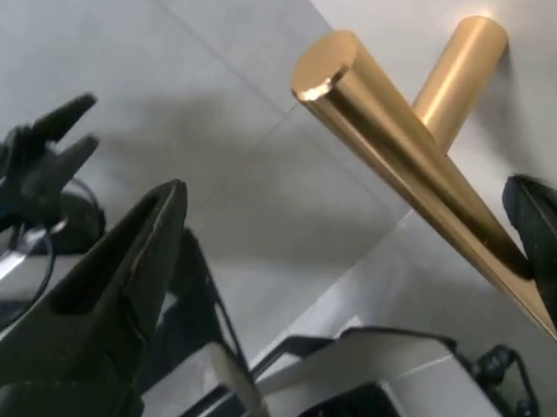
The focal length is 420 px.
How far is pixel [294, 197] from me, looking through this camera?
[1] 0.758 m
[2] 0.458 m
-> 1
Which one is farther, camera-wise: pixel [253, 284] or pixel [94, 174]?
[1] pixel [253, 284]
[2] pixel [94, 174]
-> 1
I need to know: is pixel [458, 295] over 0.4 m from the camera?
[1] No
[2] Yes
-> 2
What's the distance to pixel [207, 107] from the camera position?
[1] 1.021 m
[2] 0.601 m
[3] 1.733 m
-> 2
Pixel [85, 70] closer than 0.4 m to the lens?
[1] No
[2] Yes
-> 1
